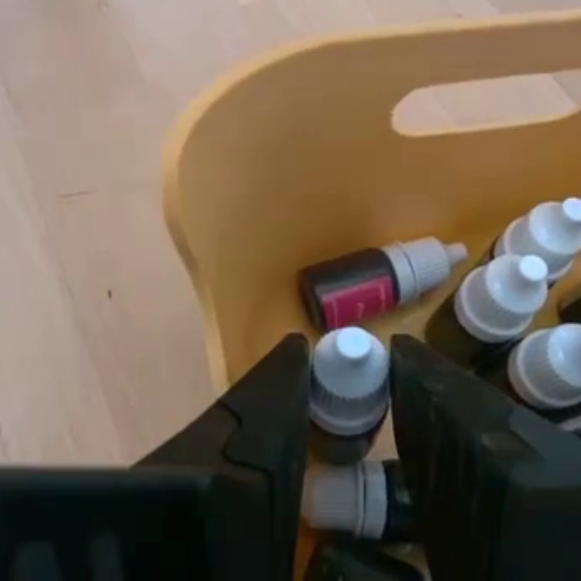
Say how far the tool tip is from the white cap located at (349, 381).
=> Approx. 11 mm.
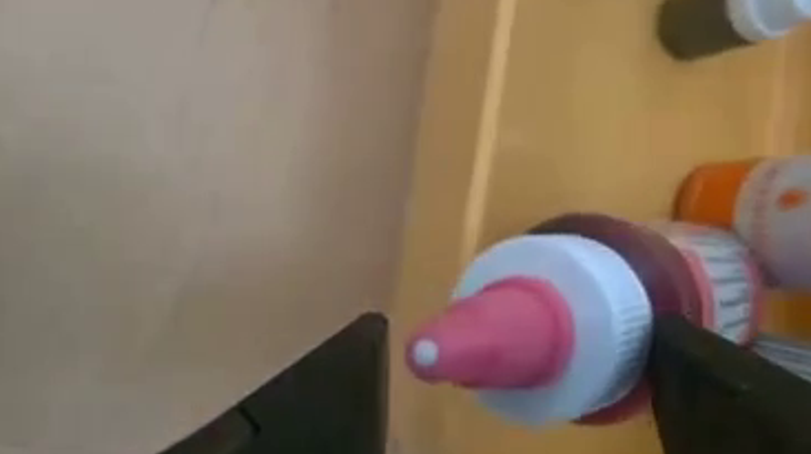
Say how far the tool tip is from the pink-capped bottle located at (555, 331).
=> Approx. 18 mm.
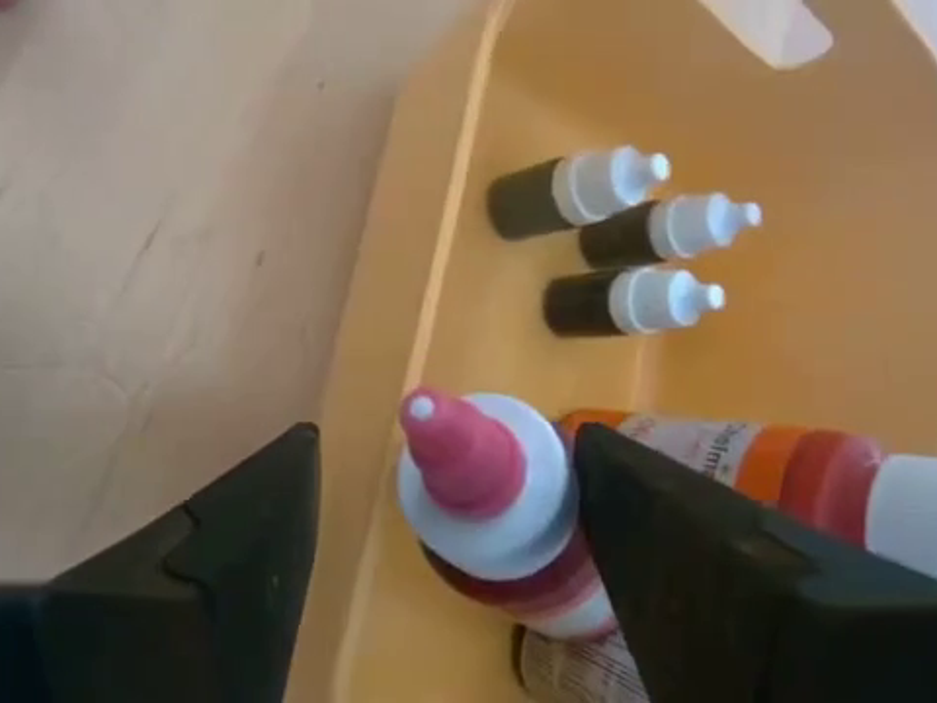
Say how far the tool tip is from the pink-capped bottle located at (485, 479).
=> Approx. 24 mm.
